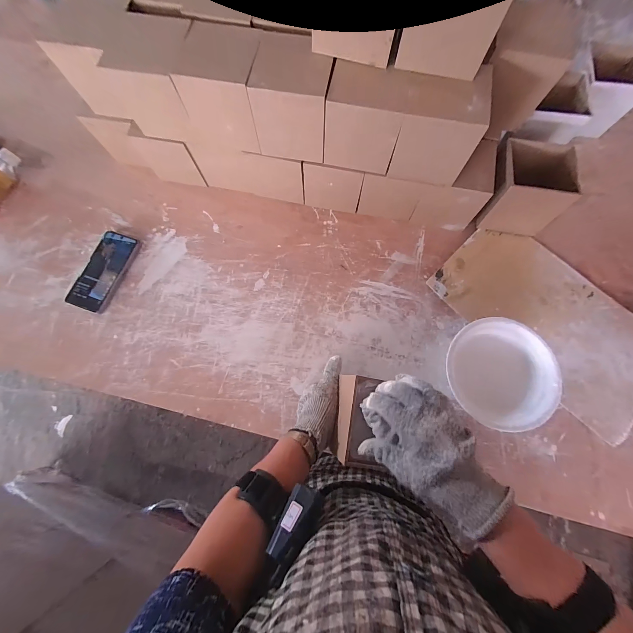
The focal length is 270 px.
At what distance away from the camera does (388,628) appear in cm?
15.8

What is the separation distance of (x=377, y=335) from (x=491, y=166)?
1.138 feet

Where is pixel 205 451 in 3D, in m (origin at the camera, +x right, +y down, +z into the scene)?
(-0.461, 0.561, 1.128)

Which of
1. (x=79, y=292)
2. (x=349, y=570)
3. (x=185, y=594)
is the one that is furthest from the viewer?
(x=79, y=292)

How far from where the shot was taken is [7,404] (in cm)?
119.3

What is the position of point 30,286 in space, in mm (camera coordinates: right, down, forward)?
(-561, -59, 532)

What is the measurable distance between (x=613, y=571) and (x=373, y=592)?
1466mm

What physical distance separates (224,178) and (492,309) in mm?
582

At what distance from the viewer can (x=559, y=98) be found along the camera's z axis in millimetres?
571

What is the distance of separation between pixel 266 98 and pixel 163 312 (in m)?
0.394

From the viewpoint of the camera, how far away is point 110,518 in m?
0.880

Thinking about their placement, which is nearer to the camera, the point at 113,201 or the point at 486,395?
the point at 486,395

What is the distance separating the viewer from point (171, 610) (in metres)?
0.211

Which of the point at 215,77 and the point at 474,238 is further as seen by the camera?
the point at 474,238

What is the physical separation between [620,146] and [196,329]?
100.0 cm

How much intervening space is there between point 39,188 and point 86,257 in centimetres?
20.7

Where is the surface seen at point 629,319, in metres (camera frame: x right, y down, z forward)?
(0.566, 0.005, 0.492)

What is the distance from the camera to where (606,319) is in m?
0.495

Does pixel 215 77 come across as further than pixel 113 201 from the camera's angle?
No

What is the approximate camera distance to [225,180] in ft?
1.833

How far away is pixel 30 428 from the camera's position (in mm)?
1157

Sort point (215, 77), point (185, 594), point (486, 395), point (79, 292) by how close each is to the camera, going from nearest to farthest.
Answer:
1. point (185, 594)
2. point (215, 77)
3. point (486, 395)
4. point (79, 292)

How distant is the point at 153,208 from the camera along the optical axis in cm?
57.4
